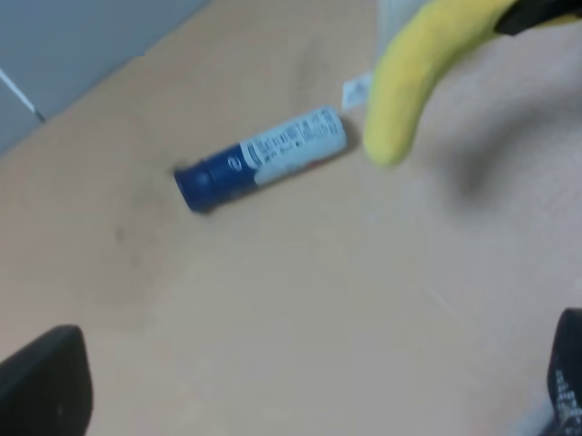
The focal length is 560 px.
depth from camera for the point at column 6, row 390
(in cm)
9.3
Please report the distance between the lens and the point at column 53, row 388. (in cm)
10.7
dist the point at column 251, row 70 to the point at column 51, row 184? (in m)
0.258
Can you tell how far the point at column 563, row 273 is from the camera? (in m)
0.528
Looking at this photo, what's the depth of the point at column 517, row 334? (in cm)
50.8
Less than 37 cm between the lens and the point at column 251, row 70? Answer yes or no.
No
